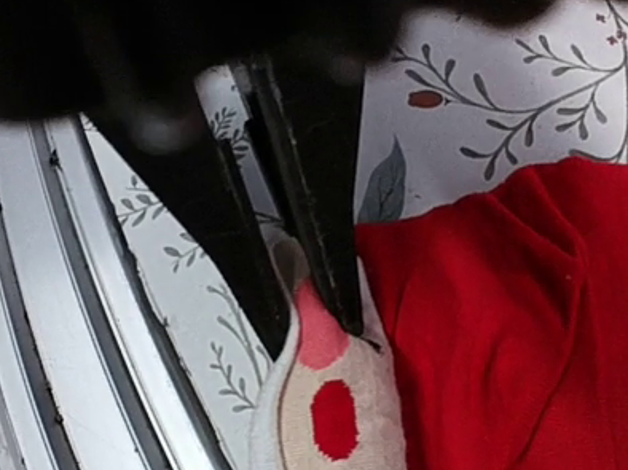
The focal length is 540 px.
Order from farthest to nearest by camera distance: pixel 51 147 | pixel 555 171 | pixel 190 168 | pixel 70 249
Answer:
pixel 51 147
pixel 70 249
pixel 555 171
pixel 190 168

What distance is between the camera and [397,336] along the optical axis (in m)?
0.126

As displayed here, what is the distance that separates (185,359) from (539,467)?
95 millimetres

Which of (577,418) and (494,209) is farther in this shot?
(494,209)

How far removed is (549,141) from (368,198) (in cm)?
5.6

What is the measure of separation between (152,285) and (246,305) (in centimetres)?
6.1

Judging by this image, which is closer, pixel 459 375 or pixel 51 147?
pixel 459 375

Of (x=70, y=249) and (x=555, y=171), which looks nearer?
(x=555, y=171)

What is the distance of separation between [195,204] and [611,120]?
0.411 feet

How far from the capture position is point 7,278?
169 millimetres

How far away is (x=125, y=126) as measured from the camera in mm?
80

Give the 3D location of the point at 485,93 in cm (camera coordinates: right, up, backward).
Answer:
(5.2, 4.3, -15.6)

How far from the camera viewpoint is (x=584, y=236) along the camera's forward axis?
12.4 centimetres

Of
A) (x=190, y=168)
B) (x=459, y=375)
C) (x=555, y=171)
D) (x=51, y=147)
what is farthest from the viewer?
(x=51, y=147)

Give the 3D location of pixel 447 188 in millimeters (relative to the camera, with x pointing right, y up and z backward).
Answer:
(37, 13, -147)

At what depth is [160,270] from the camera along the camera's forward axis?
157 millimetres

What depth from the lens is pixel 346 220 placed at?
10.3cm

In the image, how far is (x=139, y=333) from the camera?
0.150 meters

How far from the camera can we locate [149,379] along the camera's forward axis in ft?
0.473

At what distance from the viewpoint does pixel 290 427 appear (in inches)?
3.95

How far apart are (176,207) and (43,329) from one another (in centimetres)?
9.9

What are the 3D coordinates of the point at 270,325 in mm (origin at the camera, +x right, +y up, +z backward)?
(-9, -18, -109)
